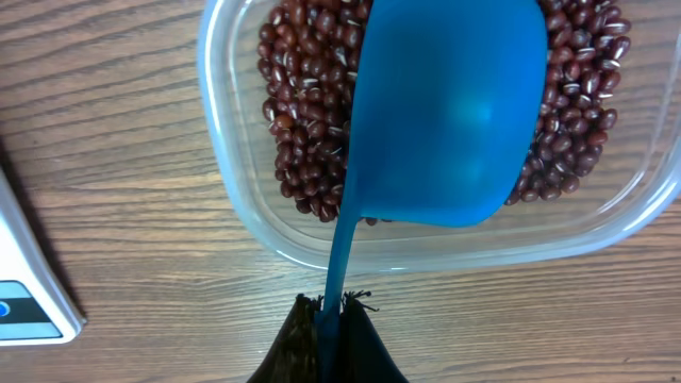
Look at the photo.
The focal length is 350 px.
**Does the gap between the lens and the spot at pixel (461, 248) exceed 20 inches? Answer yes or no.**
no

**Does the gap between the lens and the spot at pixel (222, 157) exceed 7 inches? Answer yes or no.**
no

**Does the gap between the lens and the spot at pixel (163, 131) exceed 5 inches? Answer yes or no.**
yes

